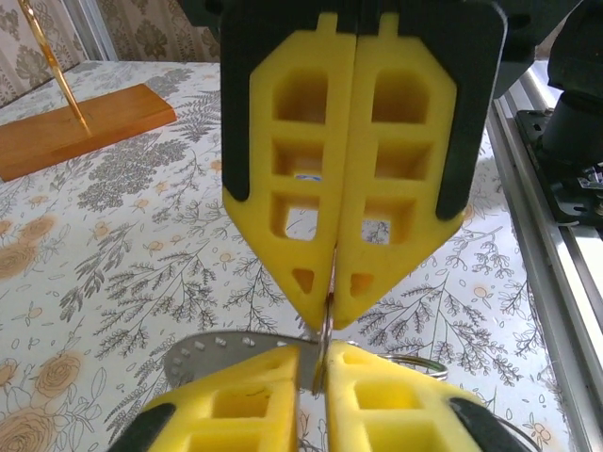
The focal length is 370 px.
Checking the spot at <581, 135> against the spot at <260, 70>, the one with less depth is the spot at <260, 70>.
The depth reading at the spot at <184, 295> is 28.3 cm.
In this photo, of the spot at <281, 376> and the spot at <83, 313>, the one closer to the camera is the spot at <281, 376>.
